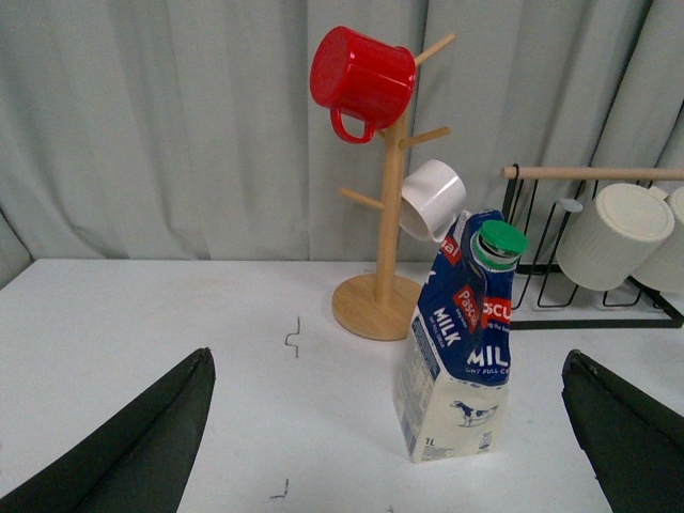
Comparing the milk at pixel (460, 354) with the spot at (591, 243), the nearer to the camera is the milk at pixel (460, 354).
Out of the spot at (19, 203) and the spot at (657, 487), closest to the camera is the spot at (657, 487).
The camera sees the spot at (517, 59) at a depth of 470 mm.
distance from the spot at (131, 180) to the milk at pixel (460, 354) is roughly 455 mm
